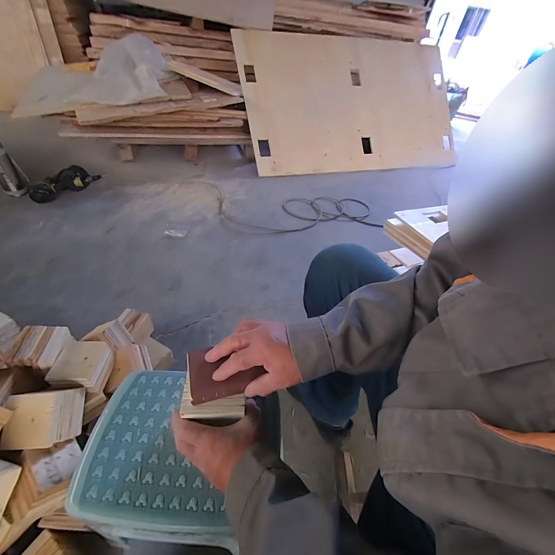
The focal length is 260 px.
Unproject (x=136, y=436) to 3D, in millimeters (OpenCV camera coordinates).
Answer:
(-230, 260, 433)

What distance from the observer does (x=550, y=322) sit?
0.18m

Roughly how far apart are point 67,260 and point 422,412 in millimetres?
1418

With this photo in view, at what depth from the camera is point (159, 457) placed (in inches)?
16.34

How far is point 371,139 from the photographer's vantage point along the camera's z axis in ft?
7.34

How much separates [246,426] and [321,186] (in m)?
1.84

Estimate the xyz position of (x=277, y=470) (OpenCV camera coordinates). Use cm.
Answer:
(-0.1, 22.2, 30.5)

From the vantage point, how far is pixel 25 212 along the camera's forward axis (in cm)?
142.3

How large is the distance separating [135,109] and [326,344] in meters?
1.92

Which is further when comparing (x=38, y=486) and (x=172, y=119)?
(x=172, y=119)

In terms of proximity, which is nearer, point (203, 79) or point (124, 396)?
point (124, 396)

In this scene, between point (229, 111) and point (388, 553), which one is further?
point (229, 111)

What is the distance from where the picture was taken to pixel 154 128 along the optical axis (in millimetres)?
1797

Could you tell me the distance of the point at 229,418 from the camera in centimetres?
39.6

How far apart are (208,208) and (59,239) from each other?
73.2 centimetres

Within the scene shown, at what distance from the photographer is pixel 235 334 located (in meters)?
0.39

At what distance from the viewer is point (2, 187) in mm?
1461

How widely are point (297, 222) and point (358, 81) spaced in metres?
1.54

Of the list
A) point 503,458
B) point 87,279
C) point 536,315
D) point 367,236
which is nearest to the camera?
point 503,458

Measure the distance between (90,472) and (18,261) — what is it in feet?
3.71

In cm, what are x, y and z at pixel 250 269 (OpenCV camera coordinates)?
(-12.2, -3.6, 118.6)

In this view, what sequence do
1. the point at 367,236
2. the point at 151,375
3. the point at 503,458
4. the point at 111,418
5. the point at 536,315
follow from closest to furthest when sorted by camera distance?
the point at 503,458 → the point at 536,315 → the point at 111,418 → the point at 151,375 → the point at 367,236

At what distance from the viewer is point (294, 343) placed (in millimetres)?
349
